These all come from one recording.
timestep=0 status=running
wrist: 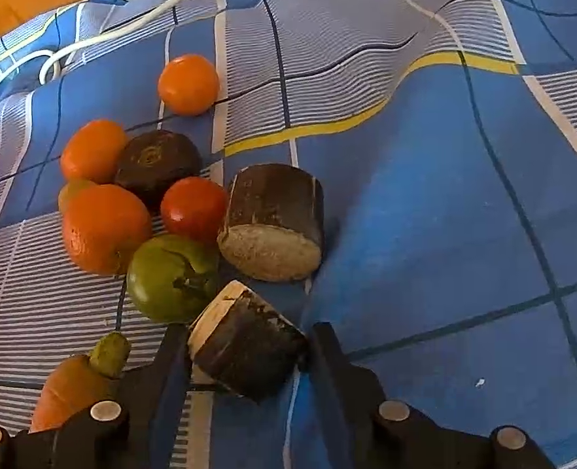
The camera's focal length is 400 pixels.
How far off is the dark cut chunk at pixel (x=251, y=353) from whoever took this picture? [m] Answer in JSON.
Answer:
{"result_m": 0.107}
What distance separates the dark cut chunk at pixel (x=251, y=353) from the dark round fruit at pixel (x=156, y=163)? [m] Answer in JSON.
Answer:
{"result_m": 0.105}
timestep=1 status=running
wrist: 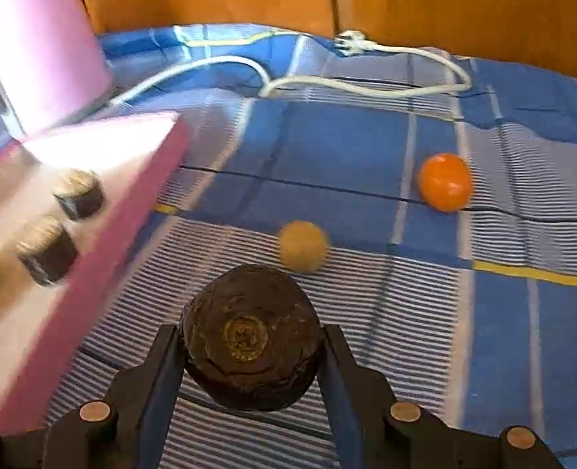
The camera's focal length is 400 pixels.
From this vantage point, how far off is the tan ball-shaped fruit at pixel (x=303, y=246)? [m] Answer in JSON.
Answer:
{"result_m": 0.199}
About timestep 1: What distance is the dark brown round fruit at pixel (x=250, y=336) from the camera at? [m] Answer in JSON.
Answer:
{"result_m": 0.107}
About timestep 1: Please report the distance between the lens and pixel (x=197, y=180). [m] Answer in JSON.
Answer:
{"result_m": 0.280}
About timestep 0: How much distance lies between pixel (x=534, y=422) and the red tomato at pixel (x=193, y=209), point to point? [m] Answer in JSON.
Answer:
{"result_m": 0.138}
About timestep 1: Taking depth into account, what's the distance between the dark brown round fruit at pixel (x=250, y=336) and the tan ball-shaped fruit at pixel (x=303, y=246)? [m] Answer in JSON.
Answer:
{"result_m": 0.096}
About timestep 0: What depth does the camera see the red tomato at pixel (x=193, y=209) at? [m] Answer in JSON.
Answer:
{"result_m": 0.149}
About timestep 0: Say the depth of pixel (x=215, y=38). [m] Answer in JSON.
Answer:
{"result_m": 0.251}
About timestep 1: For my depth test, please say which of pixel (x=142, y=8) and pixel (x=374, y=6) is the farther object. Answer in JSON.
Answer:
{"result": "pixel (x=142, y=8)"}
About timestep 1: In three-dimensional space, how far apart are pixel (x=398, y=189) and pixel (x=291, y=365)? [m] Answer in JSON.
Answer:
{"result_m": 0.177}
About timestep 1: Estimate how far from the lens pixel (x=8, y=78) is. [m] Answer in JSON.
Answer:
{"result_m": 0.323}
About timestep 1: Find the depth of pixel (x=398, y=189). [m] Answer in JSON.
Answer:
{"result_m": 0.254}
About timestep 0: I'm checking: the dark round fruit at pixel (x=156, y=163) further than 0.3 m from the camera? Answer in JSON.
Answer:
{"result": false}
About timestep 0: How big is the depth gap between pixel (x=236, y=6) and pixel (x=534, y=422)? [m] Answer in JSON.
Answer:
{"result_m": 0.180}
